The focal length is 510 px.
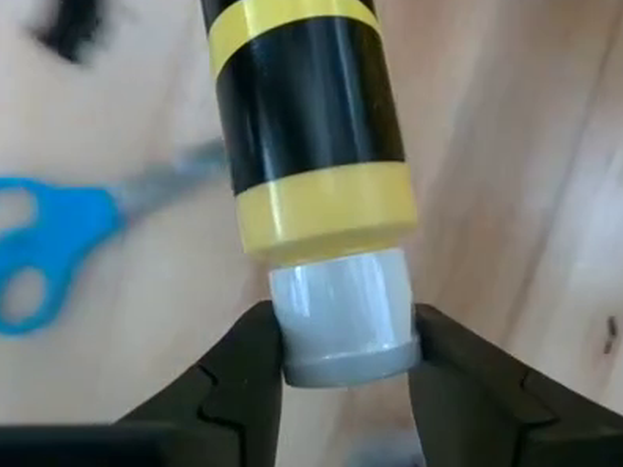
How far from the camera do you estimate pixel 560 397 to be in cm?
6.5

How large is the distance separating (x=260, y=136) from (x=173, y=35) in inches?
4.20

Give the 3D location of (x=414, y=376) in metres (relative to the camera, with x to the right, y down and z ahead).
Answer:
(0.019, 0.026, 0.094)

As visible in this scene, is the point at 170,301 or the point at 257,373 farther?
the point at 170,301

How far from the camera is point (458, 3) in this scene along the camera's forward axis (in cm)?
15.3

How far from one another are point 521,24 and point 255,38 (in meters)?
0.098

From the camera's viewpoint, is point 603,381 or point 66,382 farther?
point 66,382

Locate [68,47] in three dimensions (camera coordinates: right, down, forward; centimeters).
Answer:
(-8.7, -6.6, 17.9)

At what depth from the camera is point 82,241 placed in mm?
172

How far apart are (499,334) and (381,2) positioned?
10.6cm

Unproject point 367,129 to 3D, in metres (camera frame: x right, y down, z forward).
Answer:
(0.009, -0.018, 0.087)

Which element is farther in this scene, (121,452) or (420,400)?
(420,400)

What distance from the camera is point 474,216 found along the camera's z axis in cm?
15.1

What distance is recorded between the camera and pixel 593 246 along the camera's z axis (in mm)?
144

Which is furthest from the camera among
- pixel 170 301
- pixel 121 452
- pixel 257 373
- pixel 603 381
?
pixel 170 301

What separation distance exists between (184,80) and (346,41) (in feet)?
0.323

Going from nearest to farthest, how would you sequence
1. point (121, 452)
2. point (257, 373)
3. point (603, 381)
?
point (121, 452) → point (257, 373) → point (603, 381)

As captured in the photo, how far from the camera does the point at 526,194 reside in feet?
0.487

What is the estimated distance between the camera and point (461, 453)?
7.5 cm

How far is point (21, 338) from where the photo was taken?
0.601 ft

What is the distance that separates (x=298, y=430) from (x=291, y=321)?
3.40 inches

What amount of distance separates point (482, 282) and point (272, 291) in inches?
3.20

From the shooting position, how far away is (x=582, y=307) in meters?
0.145
